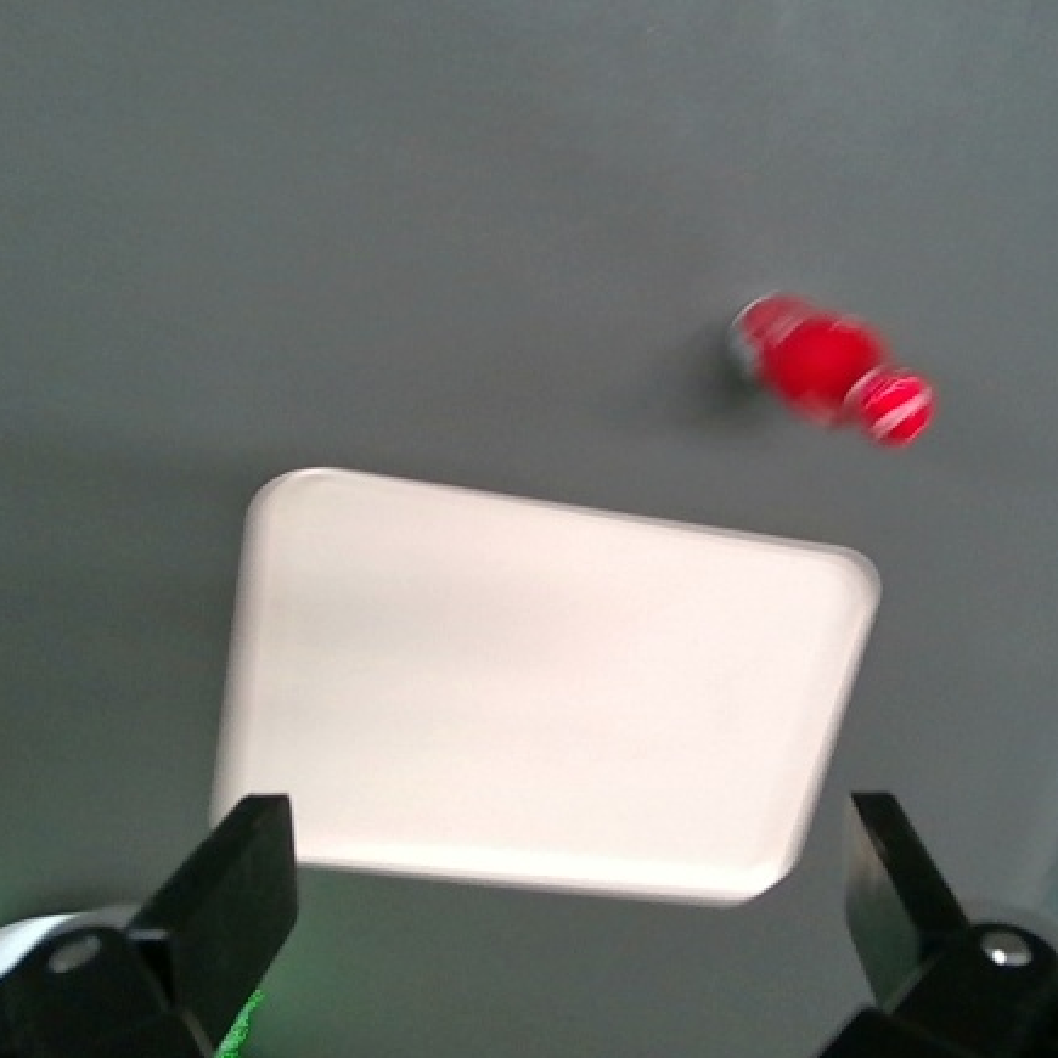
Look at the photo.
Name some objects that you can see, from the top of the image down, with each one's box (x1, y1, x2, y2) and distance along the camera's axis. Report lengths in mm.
- red bottle: [730, 294, 934, 445]; 410 mm
- white rectangular tray: [214, 469, 878, 905]; 573 mm

